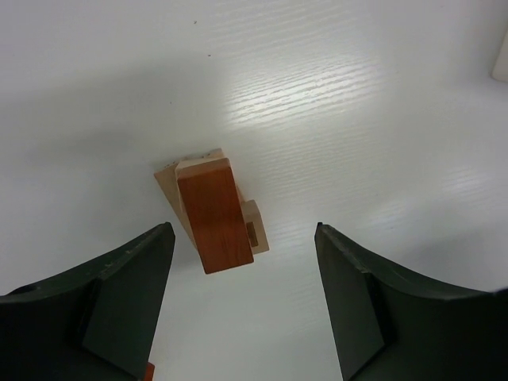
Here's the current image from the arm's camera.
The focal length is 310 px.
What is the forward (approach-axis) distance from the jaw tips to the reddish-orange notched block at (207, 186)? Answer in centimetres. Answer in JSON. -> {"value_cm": 3.1}
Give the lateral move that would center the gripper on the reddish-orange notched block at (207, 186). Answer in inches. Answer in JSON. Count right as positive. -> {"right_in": -0.8}
